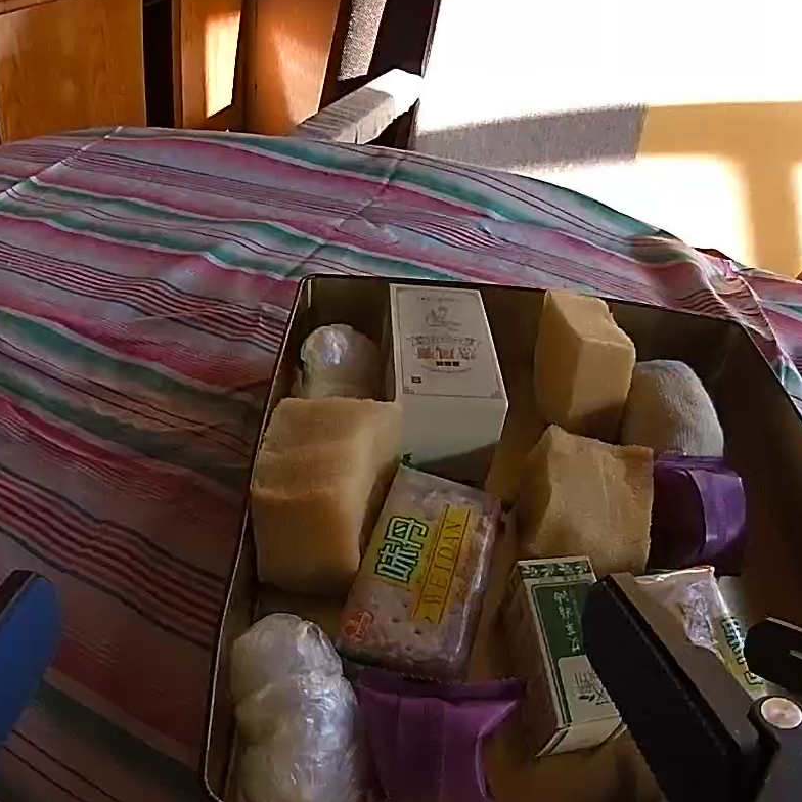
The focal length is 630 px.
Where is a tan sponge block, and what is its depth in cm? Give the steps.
Location: (325, 461)
Edge pixels: (290, 589), (343, 397)
Size in the image = sqrt((343 - 290)^2 + (589 - 397)^2) = 199 px
True size: about 8.2 cm
Distance from the camera = focal length * true size / size in the image = 630 * 8.2 / 199 = 26.0 cm
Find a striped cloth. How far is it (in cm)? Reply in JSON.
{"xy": [13, 360], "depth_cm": 35.7}
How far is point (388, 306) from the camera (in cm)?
32.6
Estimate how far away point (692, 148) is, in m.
0.825
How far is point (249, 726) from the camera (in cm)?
17.6
